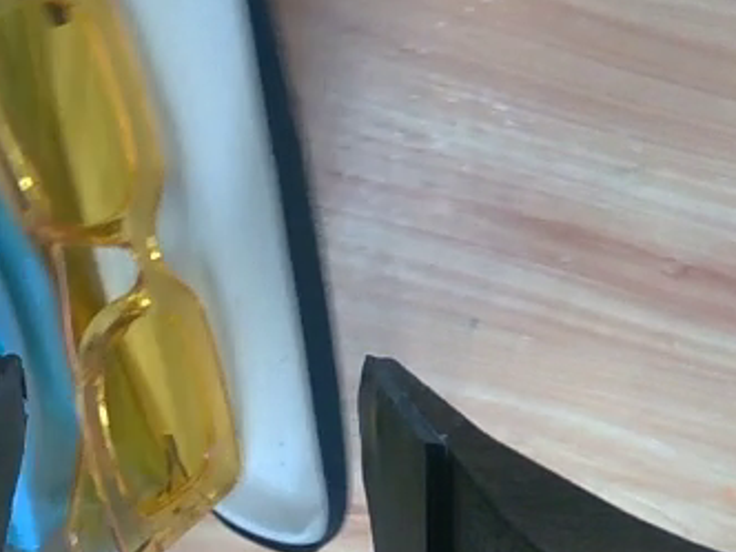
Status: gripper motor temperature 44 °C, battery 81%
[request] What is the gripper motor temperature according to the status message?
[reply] 44 °C
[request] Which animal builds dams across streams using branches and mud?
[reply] The beaver
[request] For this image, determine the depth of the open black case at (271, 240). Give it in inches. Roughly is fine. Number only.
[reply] 9
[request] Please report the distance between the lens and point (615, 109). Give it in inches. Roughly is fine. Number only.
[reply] 10
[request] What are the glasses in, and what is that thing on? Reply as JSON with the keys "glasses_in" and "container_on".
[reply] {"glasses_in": "case", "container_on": "wood-grain surface"}
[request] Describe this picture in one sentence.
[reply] A close view from a gripper shows yellow see-through glasses resting in a dark-edged case with a pale lining, on a wood-grain surface.
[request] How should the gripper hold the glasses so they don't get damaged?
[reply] Gently by the frame, avoiding the lenses.
